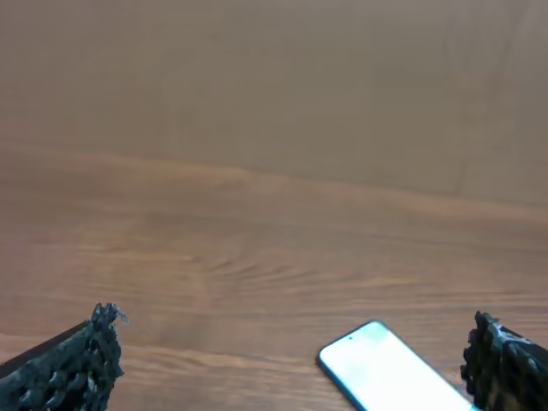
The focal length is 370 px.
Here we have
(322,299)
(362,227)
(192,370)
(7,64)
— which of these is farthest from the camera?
(7,64)

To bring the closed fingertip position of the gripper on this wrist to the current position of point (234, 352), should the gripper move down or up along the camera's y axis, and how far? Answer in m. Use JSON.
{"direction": "down", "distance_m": 0.084}

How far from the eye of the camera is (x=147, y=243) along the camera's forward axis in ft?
1.36

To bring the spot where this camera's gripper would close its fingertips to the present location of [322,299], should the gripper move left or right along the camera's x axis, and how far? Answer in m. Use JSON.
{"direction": "right", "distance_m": 0.043}

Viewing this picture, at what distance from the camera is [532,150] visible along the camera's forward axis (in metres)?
0.59

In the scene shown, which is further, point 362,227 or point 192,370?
point 362,227

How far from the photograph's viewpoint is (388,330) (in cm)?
32.6

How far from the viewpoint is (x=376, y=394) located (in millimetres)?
272

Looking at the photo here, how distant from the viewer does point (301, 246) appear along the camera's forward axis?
1.450 ft

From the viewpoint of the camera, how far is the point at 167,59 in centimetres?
55.2

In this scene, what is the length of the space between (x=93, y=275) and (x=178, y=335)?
0.375ft

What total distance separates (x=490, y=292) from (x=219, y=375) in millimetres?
307

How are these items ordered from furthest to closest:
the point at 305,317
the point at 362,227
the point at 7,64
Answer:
the point at 7,64, the point at 362,227, the point at 305,317

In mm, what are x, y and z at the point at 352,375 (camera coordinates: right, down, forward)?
(61, 132, 284)

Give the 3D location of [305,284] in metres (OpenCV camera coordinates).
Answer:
(0.033, 0.081, 0.380)

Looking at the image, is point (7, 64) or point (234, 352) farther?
point (7, 64)

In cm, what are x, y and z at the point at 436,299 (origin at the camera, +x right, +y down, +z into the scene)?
(17.2, 9.9, 38.0)

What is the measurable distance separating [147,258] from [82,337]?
1.057 ft

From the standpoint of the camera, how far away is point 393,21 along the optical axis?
0.51m

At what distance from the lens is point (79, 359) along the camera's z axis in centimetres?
8.2

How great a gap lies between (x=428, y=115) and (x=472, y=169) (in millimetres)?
128

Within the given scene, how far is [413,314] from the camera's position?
35.7cm

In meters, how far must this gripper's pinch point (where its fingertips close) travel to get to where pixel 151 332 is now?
0.25

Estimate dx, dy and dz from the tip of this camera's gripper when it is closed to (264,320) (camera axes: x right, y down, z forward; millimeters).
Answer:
(-14, 69, 237)

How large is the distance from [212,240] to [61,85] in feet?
1.20

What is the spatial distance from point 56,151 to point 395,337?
56.2cm

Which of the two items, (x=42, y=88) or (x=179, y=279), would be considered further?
(x=42, y=88)
